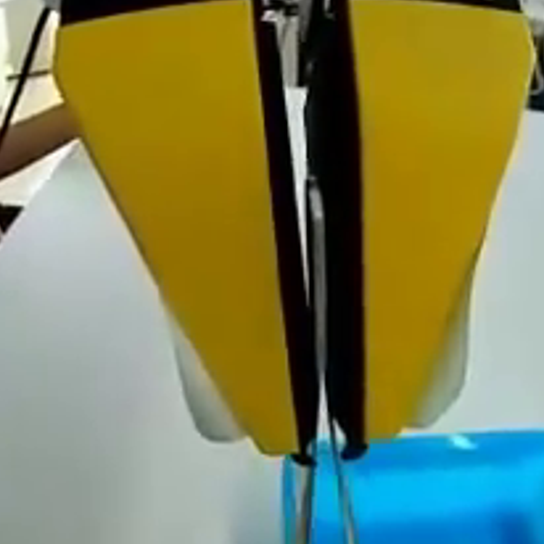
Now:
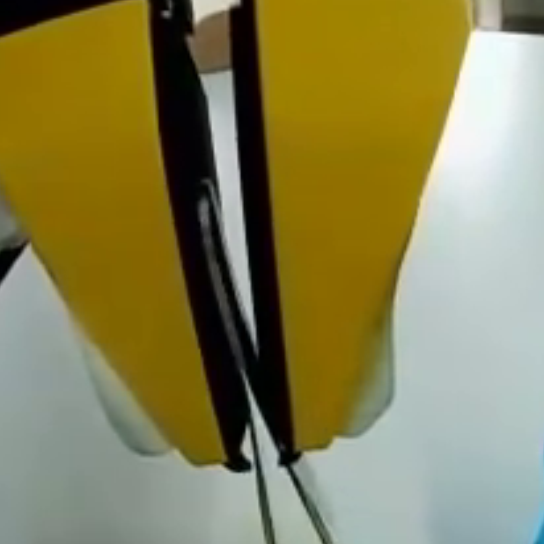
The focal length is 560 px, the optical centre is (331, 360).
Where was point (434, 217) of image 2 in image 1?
hidden
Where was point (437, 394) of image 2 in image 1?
hidden
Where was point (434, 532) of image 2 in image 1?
[236, 519]
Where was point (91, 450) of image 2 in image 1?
[19, 456]
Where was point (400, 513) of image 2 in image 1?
[215, 506]
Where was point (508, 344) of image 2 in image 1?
hidden
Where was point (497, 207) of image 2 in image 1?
hidden
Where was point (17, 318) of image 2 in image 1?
out of view
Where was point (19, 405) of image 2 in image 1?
out of view
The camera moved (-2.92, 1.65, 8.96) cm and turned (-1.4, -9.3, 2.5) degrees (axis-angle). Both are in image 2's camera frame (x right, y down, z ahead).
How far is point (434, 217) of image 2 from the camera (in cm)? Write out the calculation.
In image 1: hidden, so can't triangulate
Depth ≈ 26.8 cm
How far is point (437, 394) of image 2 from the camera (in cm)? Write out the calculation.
In image 1: hidden, so can't triangulate
Depth ≈ 18.8 cm
